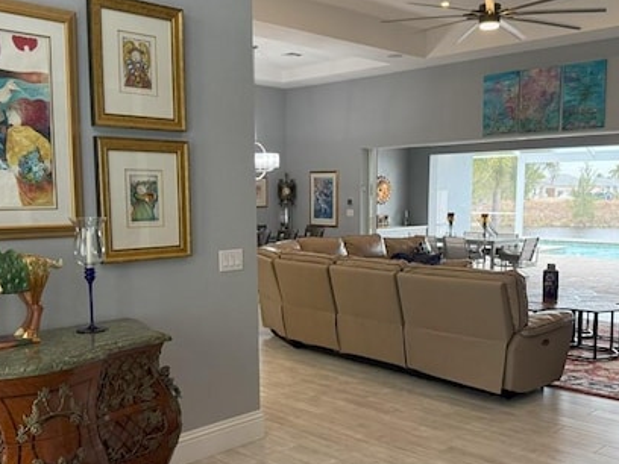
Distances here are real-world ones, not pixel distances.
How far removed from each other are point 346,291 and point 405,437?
1.86 meters

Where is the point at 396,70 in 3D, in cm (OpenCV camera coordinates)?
(143, -263, 1058)

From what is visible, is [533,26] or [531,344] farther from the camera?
[533,26]

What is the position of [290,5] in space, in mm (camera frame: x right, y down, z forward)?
(-224, -2725, 7912)

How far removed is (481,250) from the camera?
12.3 m

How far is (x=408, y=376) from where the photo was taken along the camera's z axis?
558cm

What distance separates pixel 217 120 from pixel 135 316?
125 cm

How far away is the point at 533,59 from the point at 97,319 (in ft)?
25.0

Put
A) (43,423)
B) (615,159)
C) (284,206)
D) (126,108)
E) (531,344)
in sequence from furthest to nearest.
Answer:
1. (615,159)
2. (284,206)
3. (531,344)
4. (126,108)
5. (43,423)

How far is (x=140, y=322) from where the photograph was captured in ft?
11.1

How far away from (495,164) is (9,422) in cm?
1514

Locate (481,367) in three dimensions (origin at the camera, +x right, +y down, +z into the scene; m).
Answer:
(1.35, 1.06, 4.87)

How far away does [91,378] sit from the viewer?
270cm

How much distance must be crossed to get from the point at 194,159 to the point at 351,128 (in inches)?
315

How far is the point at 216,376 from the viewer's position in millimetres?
3876

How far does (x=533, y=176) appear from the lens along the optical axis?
16.6m

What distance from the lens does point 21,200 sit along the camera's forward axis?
10.1ft

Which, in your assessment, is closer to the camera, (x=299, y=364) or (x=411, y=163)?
(x=299, y=364)

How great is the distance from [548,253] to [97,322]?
48.3ft

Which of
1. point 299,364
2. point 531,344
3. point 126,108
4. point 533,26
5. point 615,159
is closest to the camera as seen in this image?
point 126,108

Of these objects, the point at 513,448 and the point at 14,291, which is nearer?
the point at 14,291

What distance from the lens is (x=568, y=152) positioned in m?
15.7

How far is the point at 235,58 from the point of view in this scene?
12.9ft
